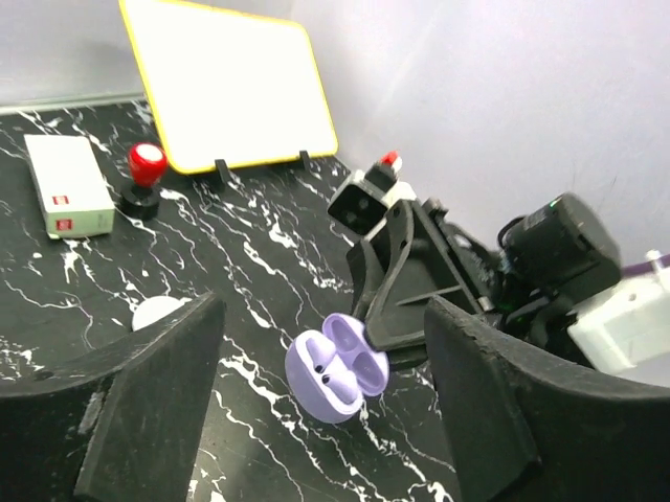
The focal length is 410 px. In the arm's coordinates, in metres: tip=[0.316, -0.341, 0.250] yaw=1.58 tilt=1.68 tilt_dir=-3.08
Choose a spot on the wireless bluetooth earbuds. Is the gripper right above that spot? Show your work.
Wireless bluetooth earbuds: pixel (321, 372)
Where the gripper would land: (181, 492)
Offset right in the image ≈ 0.030 m
Offset up in the image ≈ 0.015 m
Image right, in the arm's axes = (cos(yaw), sin(yaw)) = (cos(1.58), sin(1.58)) = (-0.009, 1.000)
Image up, in the arm's axes = (-sin(yaw), cos(yaw)) = (-1.000, -0.009)
Move = offset right × image right + offset up × image up = 0.030 × (-0.009, 1.000) + 0.015 × (-1.000, -0.009) = (-0.015, 0.030) m
New position = tip + move = (0.316, -0.341) + (-0.015, 0.030) = (0.301, -0.311) m
Distance to move = √((-0.015)² + 0.030²) = 0.034 m
Lined up (within 0.02 m)? 0.034 ≥ 0.02, so no
